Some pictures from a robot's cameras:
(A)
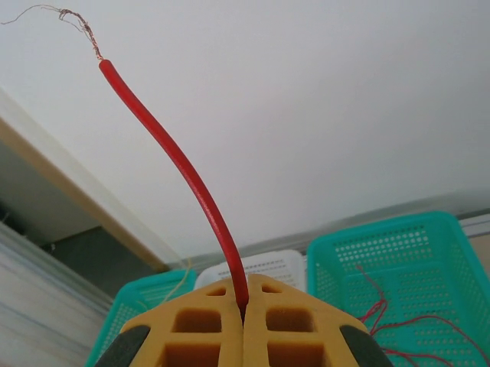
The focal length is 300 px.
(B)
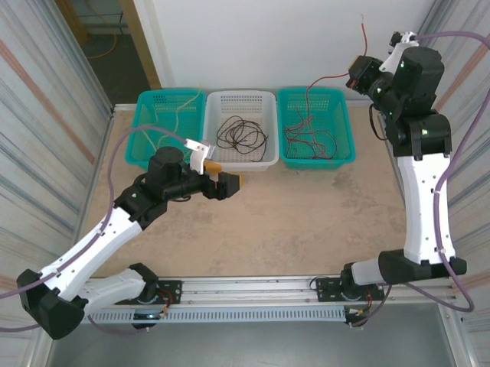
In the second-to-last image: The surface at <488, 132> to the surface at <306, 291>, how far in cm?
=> Around 41.8 cm, point to point.
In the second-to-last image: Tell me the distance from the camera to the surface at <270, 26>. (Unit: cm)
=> Around 44.7 cm.
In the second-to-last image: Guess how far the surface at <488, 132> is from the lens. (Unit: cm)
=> Roughly 51.2 cm from the viewpoint.
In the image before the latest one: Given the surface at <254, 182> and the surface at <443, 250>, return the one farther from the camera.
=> My answer is the surface at <254, 182>.
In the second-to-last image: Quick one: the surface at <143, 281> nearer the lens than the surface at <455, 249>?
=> Nope.
